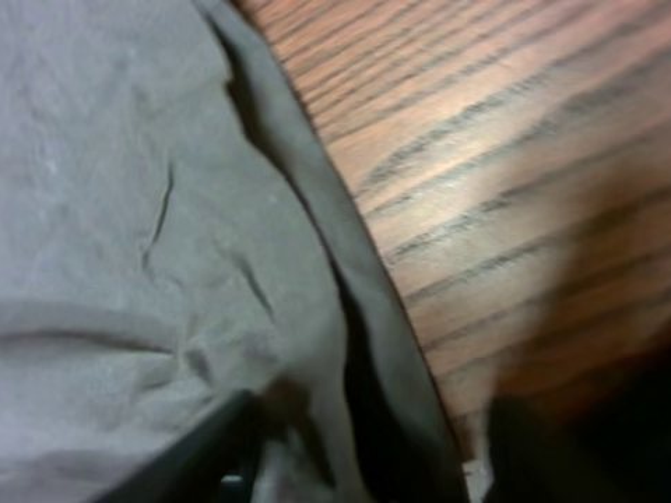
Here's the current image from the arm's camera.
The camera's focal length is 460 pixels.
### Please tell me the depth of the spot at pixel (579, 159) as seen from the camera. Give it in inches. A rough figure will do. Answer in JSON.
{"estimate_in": 4}

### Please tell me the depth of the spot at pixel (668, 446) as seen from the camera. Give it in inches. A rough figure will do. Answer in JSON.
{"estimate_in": 3}

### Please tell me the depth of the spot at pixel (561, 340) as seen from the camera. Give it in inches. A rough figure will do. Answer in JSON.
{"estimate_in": 4}

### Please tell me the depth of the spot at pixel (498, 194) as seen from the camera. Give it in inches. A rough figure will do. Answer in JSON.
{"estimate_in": 4}

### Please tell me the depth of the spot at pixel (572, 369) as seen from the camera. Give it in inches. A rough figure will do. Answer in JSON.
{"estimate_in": 4}

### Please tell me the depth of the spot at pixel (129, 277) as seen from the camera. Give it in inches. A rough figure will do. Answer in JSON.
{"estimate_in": 5}

